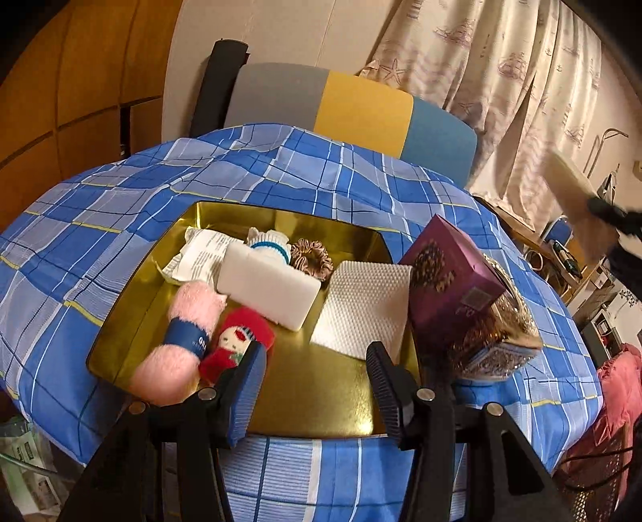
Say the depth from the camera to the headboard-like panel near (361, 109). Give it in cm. ~81 cm.
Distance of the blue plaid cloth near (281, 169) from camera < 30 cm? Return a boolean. False
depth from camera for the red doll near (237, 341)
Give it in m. ~0.19 m.
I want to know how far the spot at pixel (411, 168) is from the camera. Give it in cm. ~84 cm.
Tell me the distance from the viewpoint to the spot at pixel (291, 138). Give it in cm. ~64 cm.
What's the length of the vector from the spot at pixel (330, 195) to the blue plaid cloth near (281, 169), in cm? ~16 cm.
